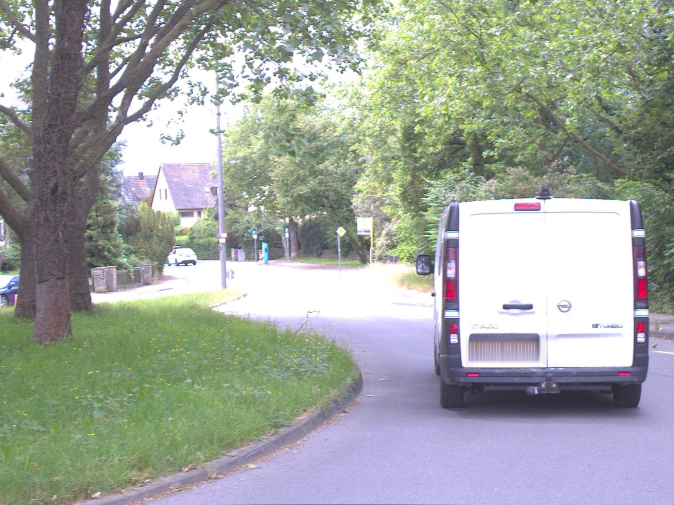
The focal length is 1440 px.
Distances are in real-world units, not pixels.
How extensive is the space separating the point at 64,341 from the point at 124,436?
8995 millimetres

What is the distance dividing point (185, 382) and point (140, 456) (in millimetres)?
3411

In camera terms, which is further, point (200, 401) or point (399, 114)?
point (399, 114)

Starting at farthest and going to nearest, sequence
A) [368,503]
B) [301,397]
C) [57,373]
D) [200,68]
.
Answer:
[200,68], [57,373], [301,397], [368,503]

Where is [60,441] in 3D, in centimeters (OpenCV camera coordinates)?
(-183, 124, 955)

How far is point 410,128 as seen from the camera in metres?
49.0

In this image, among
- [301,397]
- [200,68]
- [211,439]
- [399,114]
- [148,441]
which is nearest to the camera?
[148,441]

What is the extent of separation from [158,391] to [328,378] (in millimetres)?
2019

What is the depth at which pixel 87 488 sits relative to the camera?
27.5 feet

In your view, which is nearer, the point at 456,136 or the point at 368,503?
the point at 368,503

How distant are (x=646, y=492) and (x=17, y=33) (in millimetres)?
29529

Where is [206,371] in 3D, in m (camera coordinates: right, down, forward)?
(-1.31, 1.19, 14.54)

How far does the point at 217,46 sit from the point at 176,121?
12.6 ft

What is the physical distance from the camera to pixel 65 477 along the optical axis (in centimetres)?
845

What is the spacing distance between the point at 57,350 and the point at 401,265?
51.1 meters

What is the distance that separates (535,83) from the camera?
115 ft

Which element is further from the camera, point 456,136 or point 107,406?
point 456,136

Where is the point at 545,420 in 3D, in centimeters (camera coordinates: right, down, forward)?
(181, 145, 1256)

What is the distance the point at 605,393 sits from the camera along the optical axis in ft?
40.1

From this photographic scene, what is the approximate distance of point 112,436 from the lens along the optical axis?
9.77 meters

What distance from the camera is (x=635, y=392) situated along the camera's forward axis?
41.2ft

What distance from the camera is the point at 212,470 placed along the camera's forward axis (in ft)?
31.1

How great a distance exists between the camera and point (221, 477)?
372 inches
